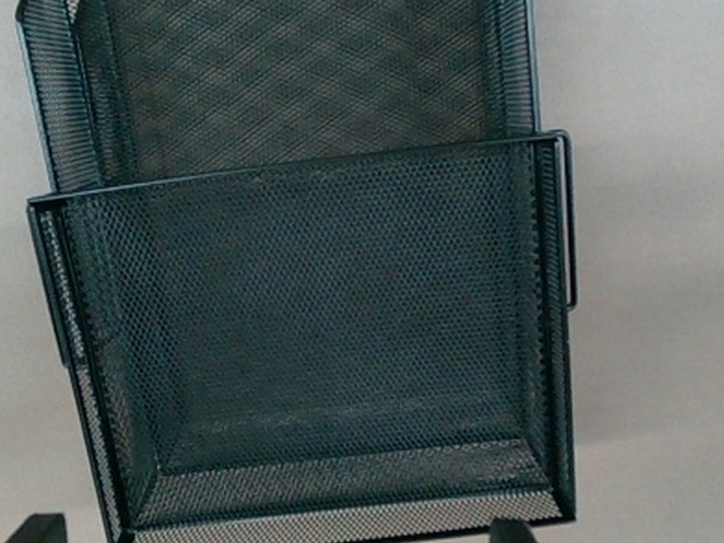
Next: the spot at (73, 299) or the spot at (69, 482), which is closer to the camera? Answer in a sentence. Of the spot at (73, 299) and the spot at (69, 482), the lower depth value goes to the spot at (73, 299).
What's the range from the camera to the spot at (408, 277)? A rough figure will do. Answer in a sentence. The image puts the spot at (408, 277) at a depth of 492 millimetres.
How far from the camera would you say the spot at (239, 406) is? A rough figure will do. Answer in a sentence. The spot at (239, 406) lies at roughly 508 millimetres from the camera.
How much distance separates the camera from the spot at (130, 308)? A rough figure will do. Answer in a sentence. In camera coordinates, the spot at (130, 308) has a depth of 441 millimetres.
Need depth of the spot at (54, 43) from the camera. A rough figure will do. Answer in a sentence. The spot at (54, 43) has a depth from the camera of 369 millimetres.
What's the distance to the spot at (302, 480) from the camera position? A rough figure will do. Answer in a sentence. The distance from the camera to the spot at (302, 480) is 438 millimetres.
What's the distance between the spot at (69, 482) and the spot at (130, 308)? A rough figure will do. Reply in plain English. Straight-line distance, the spot at (69, 482) to the spot at (130, 308): 177 millimetres.
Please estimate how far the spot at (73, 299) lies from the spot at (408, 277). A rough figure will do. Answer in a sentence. The Euclidean distance from the spot at (73, 299) to the spot at (408, 277) measures 222 millimetres.
